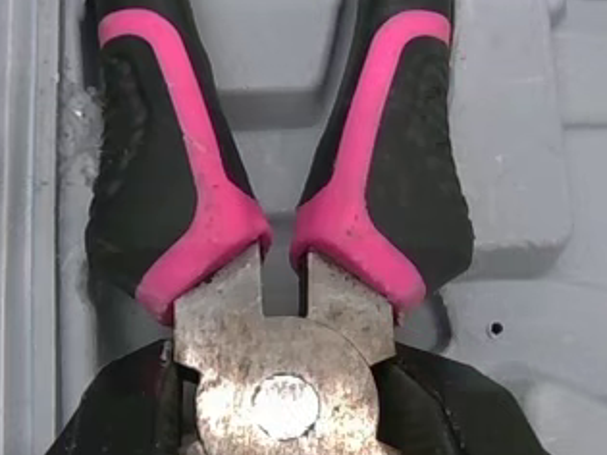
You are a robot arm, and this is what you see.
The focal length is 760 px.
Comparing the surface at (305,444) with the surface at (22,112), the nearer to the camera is the surface at (305,444).
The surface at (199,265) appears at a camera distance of 8.7 cm.
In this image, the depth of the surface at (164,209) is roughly 9.0 cm.
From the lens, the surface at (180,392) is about 8.5 cm away.
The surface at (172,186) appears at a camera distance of 9.1 cm.
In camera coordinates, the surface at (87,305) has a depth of 10.3 cm.
